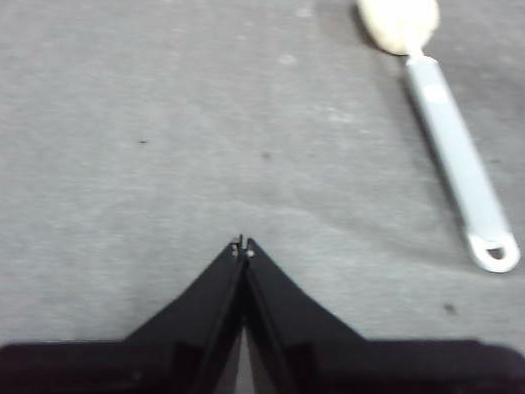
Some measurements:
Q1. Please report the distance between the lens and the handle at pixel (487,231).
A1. 229 millimetres.

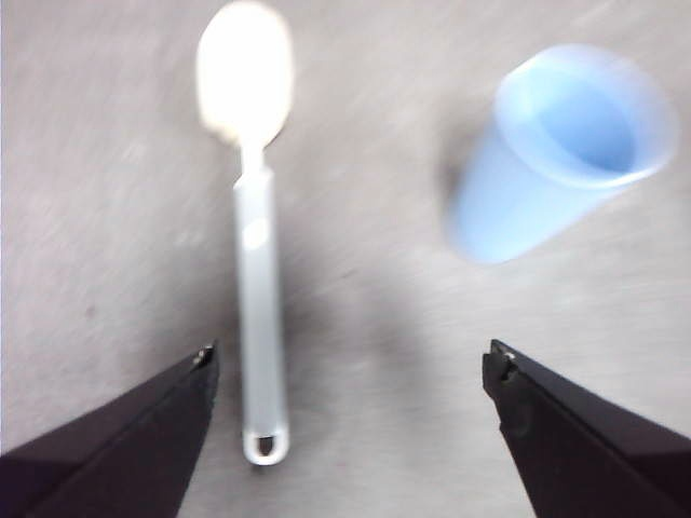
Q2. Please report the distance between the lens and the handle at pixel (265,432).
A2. 250 millimetres.

